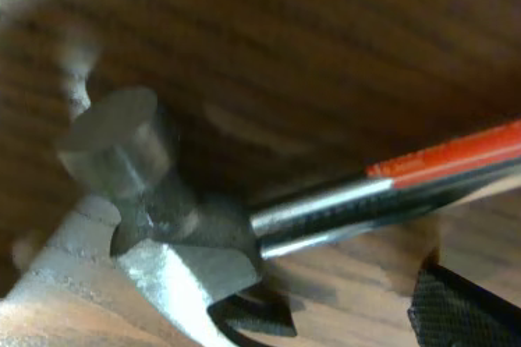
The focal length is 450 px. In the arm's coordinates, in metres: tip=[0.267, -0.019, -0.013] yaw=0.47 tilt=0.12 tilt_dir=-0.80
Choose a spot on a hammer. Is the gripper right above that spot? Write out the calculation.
Hammer: pixel (194, 244)
Where the gripper would land: (196, 304)
Error right in the picture ≈ -0.001 m
Error up in the picture ≈ 0.030 m
Picture right, in the arm's axes = (cos(yaw), sin(yaw)) = (cos(0.47), sin(0.47)) = (0.892, 0.453)
Picture up, in the arm's axes = (-sin(yaw), cos(yaw)) = (-0.453, 0.892)
Move = error right · picture right + error up · picture up = -0.001 · (0.892, 0.453) + 0.030 · (-0.453, 0.892) = (-0.014, 0.026) m
Goal = tip + move = (0.267, -0.019) + (-0.014, 0.026) = (0.253, 0.007) m
Distance to move = √((-0.014)² + 0.026²) = 0.030 m
Lined up (within 0.02 m)? 0.030 ≥ 0.02, so no
